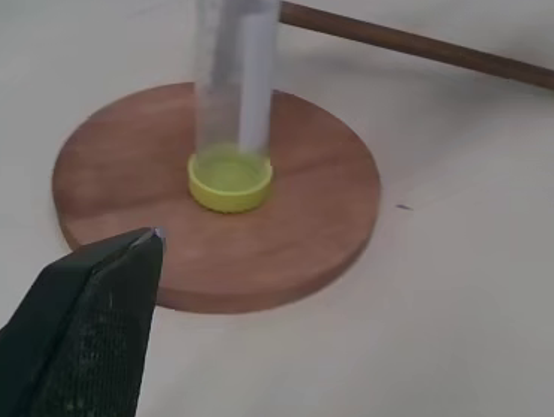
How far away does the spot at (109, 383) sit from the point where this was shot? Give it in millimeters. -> 79 mm.
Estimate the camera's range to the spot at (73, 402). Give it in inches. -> 2.7 in.
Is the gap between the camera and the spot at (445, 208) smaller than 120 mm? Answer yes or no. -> No.
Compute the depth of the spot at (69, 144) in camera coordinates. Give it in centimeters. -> 26.2 cm.
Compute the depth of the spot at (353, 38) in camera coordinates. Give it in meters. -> 0.317 m.
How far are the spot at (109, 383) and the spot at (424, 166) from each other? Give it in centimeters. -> 23.5 cm.
